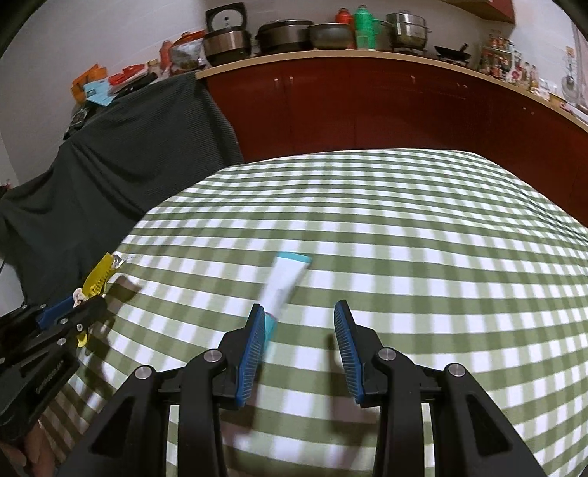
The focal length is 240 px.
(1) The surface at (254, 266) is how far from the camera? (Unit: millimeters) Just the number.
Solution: 195
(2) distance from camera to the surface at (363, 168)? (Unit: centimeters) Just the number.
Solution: 33.8
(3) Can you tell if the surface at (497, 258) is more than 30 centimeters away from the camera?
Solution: no
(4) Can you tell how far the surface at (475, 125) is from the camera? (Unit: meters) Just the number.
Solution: 1.135
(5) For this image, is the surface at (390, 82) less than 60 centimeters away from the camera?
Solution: no
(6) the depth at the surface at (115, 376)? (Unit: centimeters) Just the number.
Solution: 12.7
